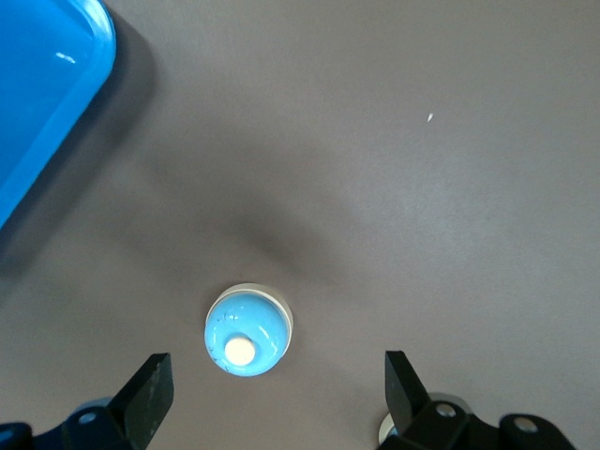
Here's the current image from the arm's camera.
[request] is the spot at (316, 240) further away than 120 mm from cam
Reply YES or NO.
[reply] YES
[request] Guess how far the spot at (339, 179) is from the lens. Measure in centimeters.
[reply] approximately 25.8 cm
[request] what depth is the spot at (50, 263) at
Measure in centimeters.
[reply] approximately 27.9 cm
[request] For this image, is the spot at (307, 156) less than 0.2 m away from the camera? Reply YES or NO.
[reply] NO
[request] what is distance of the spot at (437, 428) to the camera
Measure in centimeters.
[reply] approximately 9.6 cm
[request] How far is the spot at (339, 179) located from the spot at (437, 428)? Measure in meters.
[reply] approximately 0.184 m
